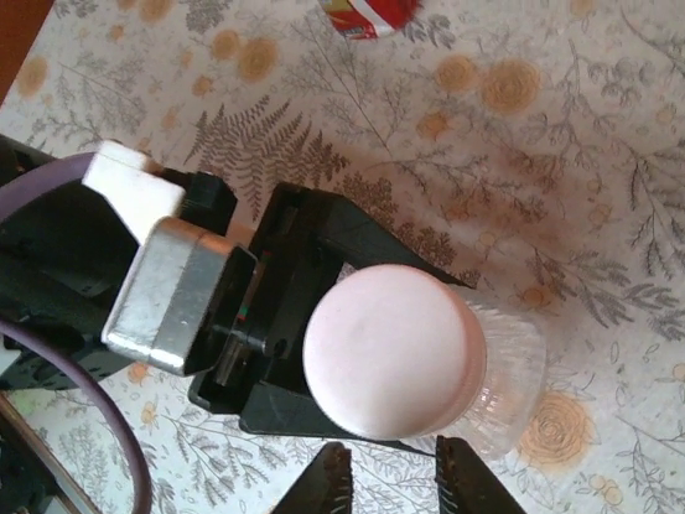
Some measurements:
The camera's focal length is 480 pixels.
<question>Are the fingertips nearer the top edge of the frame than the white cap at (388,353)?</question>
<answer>No.</answer>
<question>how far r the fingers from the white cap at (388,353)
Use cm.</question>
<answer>Approximately 2.3cm.</answer>
